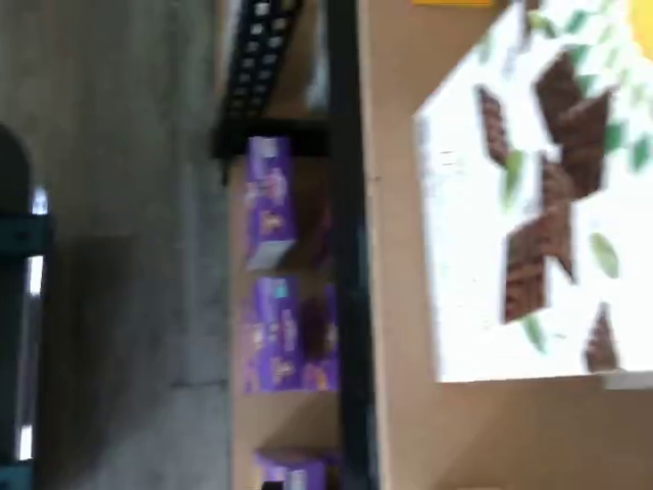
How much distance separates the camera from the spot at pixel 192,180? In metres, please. ~1.036 metres
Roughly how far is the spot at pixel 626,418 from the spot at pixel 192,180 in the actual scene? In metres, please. ~0.843 metres
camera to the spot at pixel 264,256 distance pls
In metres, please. ~0.849 metres
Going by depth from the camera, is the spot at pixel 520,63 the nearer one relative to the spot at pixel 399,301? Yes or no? yes
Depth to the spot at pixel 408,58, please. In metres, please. ~0.336 metres
